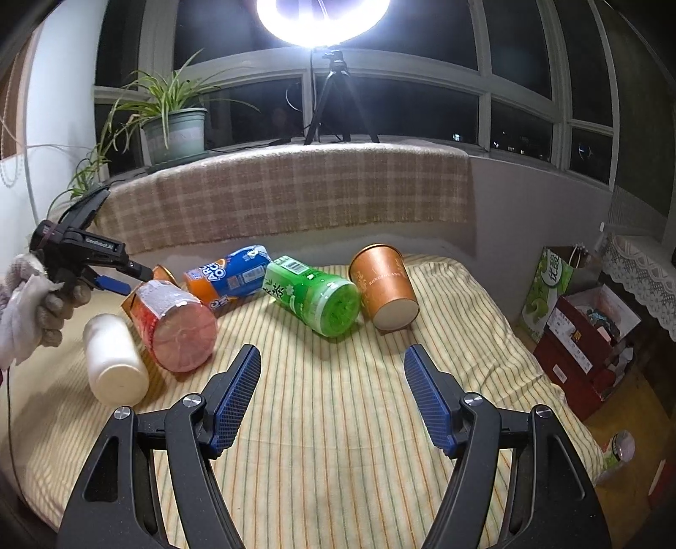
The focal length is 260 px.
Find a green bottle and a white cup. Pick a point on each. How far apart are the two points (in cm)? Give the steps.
Green bottle: at (325, 300), depth ~ 25.3 cm
White cup: at (121, 362), depth ~ 17.0 cm
Offset in the image plane ~ 19.5 cm
Depth offset = 25.3 - 17.0 = 8.3 cm
Distance = sqrt(offset in the image plane**2 + depth offset**2) = sqrt(19.5**2 + 8.3**2) = 21.2 cm
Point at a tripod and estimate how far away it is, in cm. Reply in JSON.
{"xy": [339, 77], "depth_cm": 35.5}
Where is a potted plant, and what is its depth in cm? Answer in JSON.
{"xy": [181, 132], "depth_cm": 38.2}
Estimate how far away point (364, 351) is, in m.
0.264
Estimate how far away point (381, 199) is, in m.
0.395
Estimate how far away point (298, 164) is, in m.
0.353
